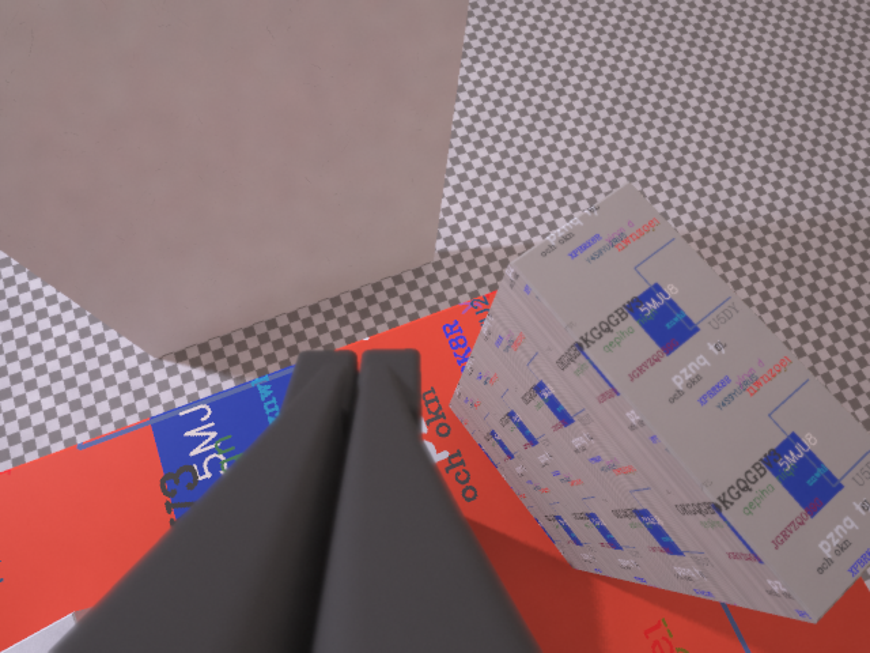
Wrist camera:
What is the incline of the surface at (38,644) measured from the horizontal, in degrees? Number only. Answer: 0
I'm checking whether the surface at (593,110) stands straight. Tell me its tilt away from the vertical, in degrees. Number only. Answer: 90
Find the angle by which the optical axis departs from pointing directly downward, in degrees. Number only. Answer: 19
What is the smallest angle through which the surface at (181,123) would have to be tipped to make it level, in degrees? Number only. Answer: 90
